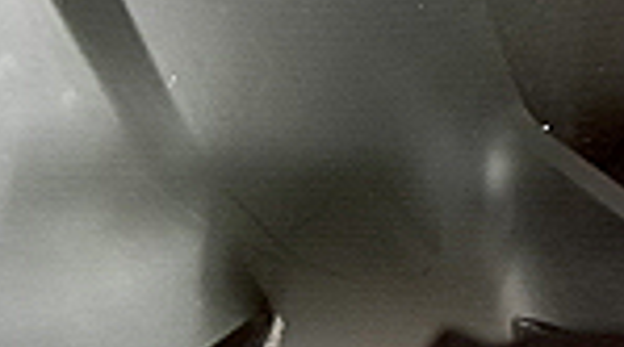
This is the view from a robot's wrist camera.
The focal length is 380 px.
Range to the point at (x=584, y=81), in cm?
19 cm.
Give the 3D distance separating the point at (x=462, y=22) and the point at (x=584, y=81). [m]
0.09 m.
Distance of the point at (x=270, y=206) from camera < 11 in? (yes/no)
Yes.
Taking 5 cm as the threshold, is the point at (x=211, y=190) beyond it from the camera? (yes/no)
Yes.
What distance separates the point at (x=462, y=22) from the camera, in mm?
140 mm.
